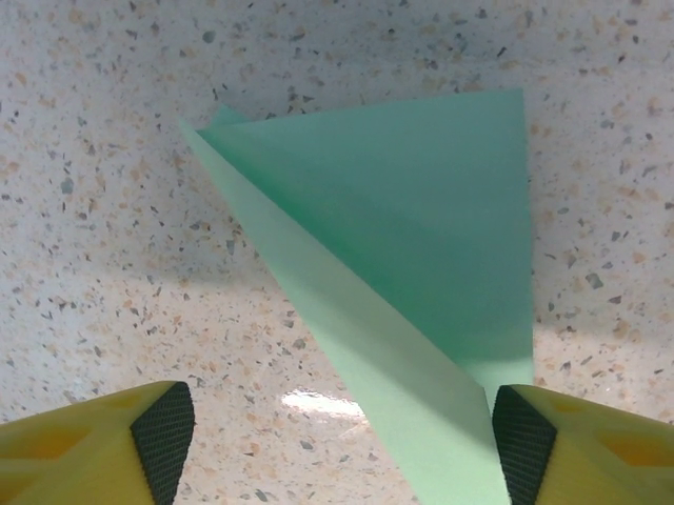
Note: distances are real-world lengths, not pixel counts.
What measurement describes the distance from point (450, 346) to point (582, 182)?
0.181 ft

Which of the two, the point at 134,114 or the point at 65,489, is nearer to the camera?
the point at 65,489

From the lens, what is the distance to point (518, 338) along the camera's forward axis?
0.371 feet

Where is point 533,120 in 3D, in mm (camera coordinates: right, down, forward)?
(49, -33, 102)

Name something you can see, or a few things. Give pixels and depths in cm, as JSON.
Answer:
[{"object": "paper plane", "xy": [422, 273], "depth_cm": 11.2}]

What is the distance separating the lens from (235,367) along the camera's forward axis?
12.9 cm

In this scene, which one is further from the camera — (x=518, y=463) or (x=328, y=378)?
(x=328, y=378)

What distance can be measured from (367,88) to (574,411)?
86 mm

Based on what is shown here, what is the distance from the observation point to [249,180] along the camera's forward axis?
0.378 ft

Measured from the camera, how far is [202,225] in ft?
0.40

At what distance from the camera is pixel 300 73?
10.8 cm

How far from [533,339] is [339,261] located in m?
0.06

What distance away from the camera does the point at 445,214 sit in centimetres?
10.8

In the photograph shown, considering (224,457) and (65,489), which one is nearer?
(65,489)

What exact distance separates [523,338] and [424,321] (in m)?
0.03

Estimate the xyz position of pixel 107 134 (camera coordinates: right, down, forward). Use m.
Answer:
(-0.067, -0.035, 0.119)

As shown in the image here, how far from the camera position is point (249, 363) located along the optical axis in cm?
12.8

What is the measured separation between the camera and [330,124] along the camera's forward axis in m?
0.11
